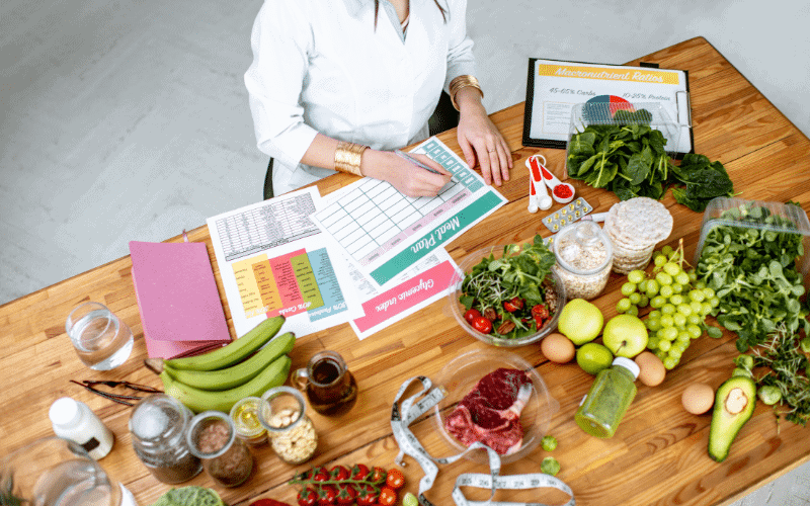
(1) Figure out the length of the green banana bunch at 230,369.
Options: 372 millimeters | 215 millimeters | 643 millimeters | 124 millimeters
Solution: 215 millimeters
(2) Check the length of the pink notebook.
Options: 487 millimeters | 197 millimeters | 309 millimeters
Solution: 197 millimeters
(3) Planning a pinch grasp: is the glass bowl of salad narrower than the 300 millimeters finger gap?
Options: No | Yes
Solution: Yes
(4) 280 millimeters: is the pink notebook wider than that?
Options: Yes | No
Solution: No
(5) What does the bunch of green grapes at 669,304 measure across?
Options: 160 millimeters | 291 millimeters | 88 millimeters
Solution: 160 millimeters
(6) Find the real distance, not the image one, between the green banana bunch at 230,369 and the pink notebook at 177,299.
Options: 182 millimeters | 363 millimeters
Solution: 182 millimeters
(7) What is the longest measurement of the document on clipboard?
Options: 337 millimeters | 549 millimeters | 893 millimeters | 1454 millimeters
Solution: 337 millimeters
